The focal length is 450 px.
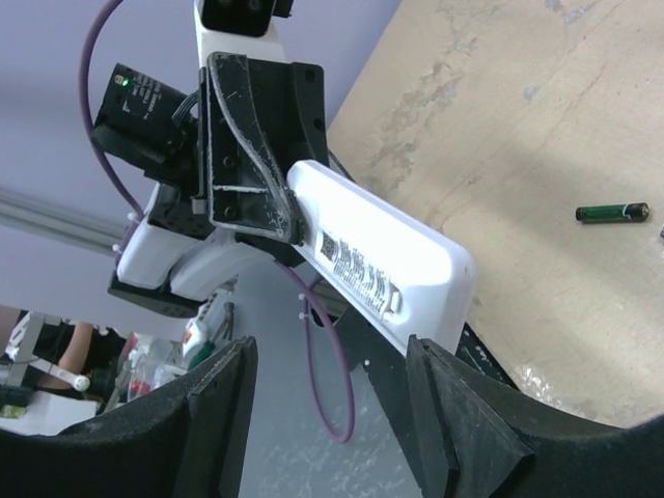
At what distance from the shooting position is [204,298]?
0.60 meters

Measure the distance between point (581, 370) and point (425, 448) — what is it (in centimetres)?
21.4

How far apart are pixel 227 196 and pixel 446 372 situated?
0.20 metres

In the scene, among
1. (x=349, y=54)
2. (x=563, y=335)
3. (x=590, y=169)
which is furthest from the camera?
(x=349, y=54)

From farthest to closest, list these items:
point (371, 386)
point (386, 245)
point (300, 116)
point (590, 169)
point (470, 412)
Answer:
1. point (371, 386)
2. point (590, 169)
3. point (300, 116)
4. point (386, 245)
5. point (470, 412)

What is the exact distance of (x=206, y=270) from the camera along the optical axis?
0.54 metres

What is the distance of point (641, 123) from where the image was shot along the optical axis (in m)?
0.30

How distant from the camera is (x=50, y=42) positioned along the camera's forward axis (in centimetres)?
57.5

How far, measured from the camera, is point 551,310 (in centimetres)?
31.0

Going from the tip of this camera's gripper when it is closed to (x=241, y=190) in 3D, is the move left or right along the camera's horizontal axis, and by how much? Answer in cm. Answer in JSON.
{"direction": "left", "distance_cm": 5.1}

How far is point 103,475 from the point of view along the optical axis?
0.165 feet

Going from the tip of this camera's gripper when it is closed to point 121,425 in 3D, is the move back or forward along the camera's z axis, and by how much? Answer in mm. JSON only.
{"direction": "back", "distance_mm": 80}

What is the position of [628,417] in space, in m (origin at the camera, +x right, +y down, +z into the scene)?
(0.169, 0.096, 0.251)

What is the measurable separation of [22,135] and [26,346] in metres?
0.61

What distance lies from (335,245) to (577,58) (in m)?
0.29

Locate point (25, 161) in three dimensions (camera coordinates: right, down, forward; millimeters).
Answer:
(-436, -124, 641)

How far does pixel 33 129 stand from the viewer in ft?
2.04

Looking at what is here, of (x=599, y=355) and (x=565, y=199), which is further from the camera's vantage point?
(x=565, y=199)

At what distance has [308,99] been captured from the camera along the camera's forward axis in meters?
0.28

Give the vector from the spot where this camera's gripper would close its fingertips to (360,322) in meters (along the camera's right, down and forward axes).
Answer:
(0.030, 0.049, 0.328)

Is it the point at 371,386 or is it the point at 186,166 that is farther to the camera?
the point at 371,386

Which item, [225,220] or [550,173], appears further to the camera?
[550,173]

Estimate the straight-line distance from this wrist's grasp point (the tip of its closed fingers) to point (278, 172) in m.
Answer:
0.11

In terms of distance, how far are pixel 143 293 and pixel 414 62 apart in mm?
445

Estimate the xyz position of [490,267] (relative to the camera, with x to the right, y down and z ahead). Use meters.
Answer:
(0.129, 0.015, 0.365)

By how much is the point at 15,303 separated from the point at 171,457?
98.2cm

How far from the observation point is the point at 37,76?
592mm
